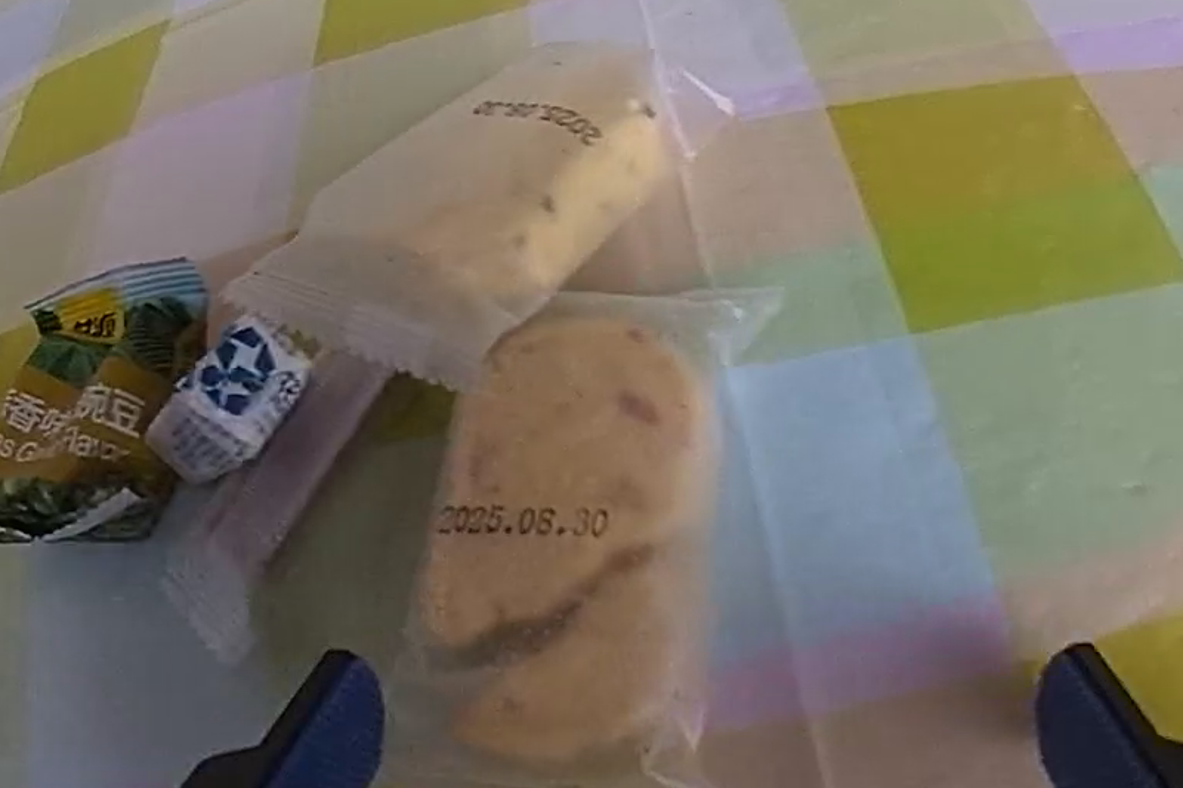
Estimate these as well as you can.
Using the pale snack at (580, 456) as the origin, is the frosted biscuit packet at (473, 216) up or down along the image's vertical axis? Up
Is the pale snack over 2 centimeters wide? Yes
